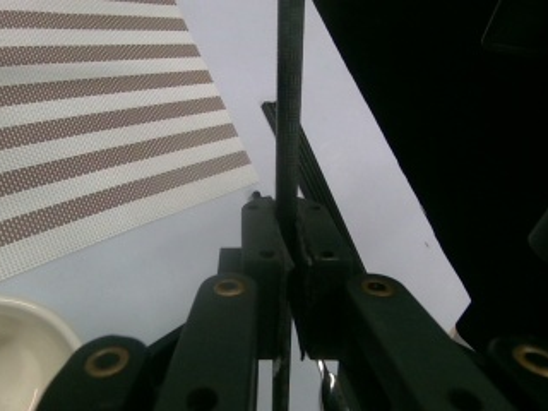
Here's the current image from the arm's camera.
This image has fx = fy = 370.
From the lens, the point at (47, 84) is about 7.7 inches away.
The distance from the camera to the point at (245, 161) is 10.7 inches.
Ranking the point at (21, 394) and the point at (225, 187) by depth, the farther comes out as the point at (225, 187).
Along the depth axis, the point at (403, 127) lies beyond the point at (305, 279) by 17.0 inches.
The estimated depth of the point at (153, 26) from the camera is 10.1 inches.
